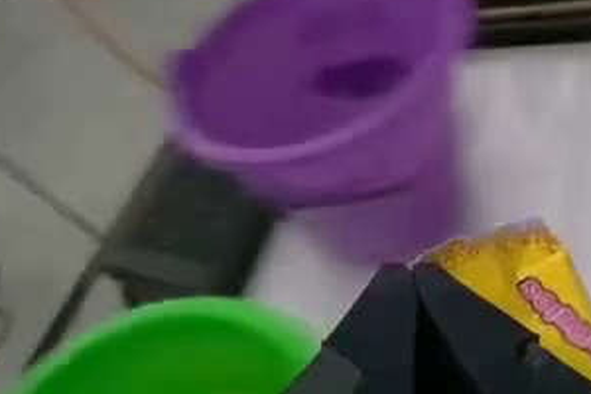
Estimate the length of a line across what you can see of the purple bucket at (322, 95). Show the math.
Actual span ~ 15.2 cm
Edges: (168, 88), (451, 111)
Apparent span = sqrt((451 - 168)**2 + (111 - 88)**2) = 284 px
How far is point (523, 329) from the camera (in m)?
0.08
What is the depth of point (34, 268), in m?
1.93
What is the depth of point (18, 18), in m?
3.25
